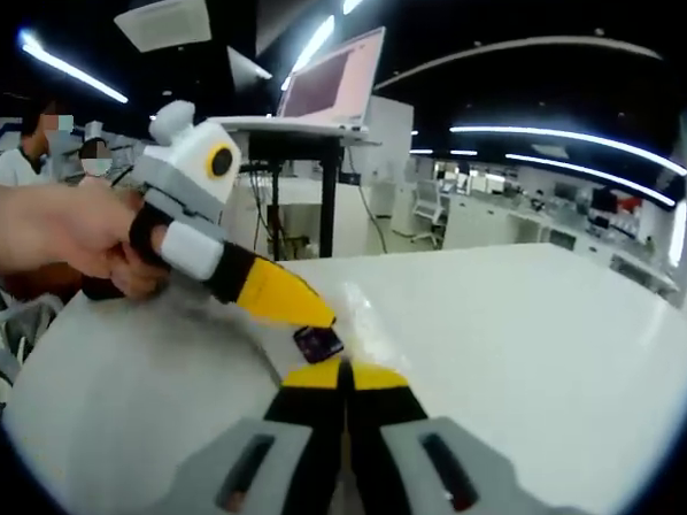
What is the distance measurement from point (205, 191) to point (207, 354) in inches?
4.33

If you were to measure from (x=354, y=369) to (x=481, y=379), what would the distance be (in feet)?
0.311

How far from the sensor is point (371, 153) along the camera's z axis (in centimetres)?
408.0

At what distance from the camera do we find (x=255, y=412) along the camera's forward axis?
0.326ft

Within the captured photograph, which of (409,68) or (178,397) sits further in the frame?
(409,68)

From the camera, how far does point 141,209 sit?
10.8cm

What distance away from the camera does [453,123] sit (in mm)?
4070

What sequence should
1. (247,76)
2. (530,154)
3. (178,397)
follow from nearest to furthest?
1. (178,397)
2. (247,76)
3. (530,154)

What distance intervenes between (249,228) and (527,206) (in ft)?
15.364

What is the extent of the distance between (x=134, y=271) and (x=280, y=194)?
163.1cm

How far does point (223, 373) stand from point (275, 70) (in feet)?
13.262

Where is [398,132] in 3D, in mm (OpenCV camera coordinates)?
(1035, -2364, 4064)

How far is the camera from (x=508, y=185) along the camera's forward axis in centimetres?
370.5

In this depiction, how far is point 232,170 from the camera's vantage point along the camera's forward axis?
160 millimetres

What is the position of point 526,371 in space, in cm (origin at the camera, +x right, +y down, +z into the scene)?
(13.5, 8.4, 12.5)

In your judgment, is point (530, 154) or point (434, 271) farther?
point (530, 154)

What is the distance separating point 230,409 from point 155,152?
16.4cm

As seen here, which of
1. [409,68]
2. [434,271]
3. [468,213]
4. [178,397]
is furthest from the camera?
[409,68]

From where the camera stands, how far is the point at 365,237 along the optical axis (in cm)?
194.9

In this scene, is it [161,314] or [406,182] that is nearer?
[161,314]

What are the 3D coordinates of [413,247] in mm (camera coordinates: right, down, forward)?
(893, -126, 3016)

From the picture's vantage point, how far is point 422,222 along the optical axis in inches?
129.46

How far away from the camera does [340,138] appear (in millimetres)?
368
